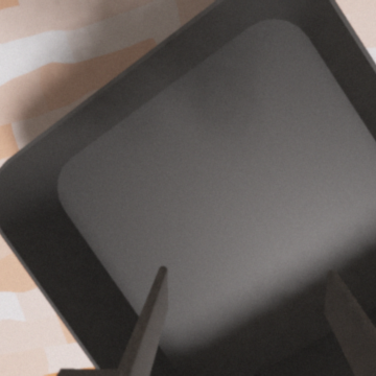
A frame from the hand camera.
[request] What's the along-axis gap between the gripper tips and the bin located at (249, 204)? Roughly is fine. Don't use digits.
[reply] Eleven centimetres.
